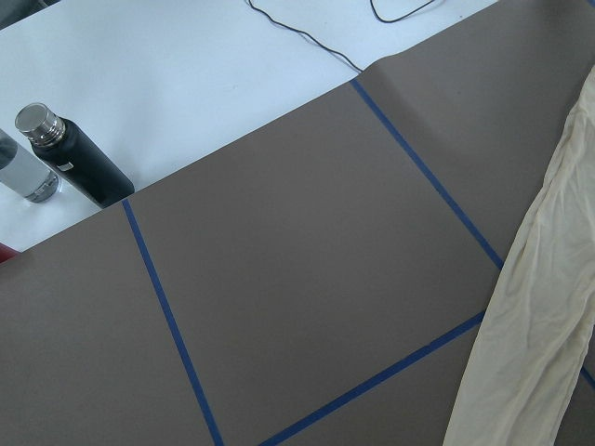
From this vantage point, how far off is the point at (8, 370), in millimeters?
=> 566
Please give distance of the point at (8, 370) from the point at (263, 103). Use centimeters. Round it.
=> 59
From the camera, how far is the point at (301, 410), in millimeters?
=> 501
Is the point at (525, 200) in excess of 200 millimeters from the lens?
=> yes
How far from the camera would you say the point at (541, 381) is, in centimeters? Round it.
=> 48
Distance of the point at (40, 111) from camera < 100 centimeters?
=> yes
